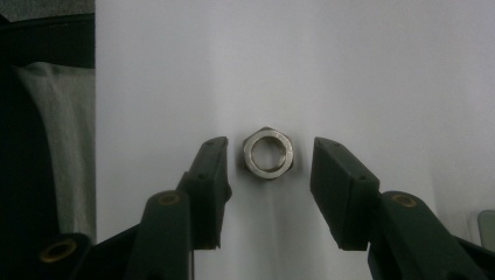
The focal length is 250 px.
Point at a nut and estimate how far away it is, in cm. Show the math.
Pixel: (266, 133)
Opposite edges: (247, 167), (289, 140)
Size in pixels = √((289 − 247)² + (167 − 140)²) = 50 px
Real size ≈ 2.1 cm
Depth = focal length × real size / size in pixels = 250 × 2.1 / 50 = 10.5 cm
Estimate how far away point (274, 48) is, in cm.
12.4
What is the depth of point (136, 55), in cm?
12.3
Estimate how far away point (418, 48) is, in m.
0.125
